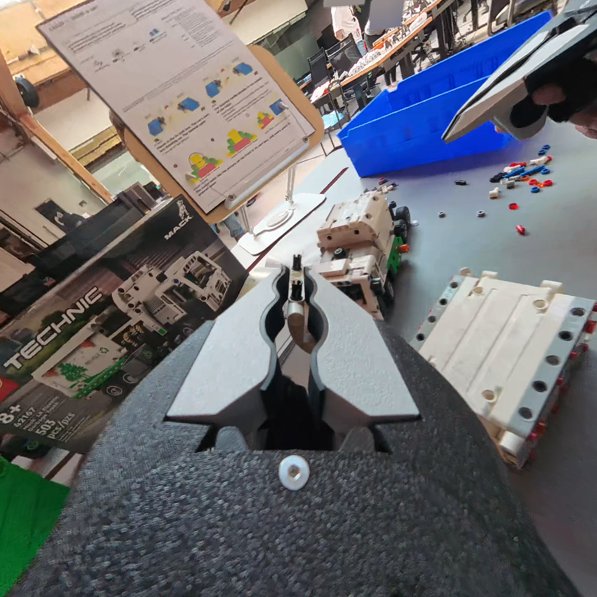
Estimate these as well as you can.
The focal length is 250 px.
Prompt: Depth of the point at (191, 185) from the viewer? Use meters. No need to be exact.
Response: The depth of the point at (191, 185) is 0.46 m.

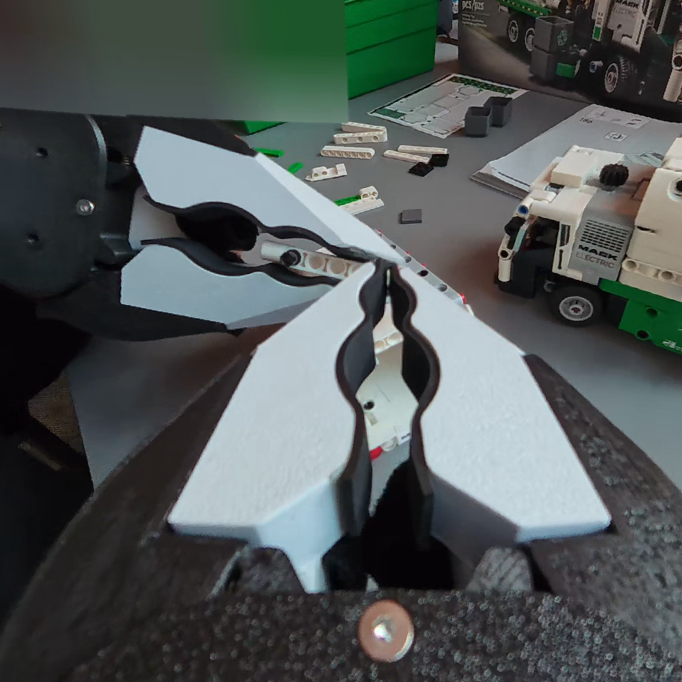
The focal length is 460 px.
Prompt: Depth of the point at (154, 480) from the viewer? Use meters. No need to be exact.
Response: The depth of the point at (154, 480) is 0.08 m.

